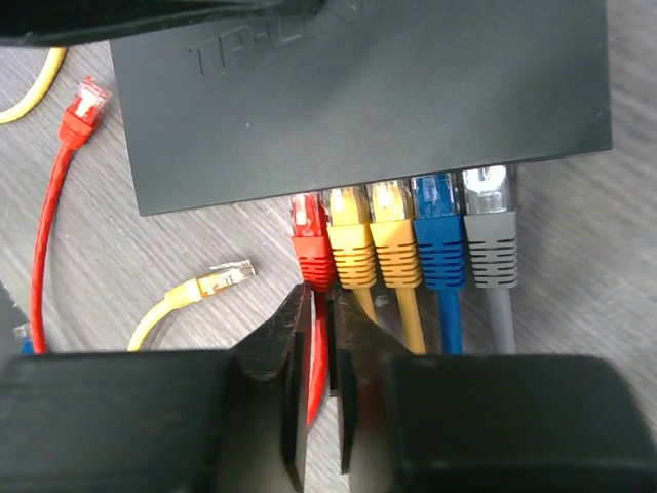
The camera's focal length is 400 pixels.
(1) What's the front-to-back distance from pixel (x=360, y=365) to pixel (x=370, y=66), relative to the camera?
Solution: about 32 mm
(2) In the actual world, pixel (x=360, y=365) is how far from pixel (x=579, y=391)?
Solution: about 46 mm
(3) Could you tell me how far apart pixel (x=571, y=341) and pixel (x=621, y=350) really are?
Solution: about 12 mm
